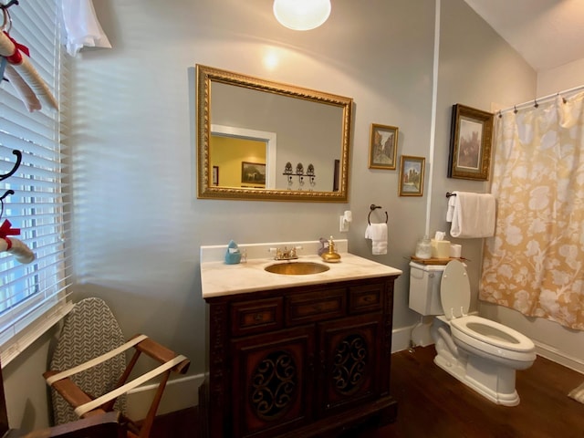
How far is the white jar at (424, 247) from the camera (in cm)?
217.0
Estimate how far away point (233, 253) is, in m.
1.546
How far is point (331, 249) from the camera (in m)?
1.714
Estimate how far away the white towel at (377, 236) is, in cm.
191.9
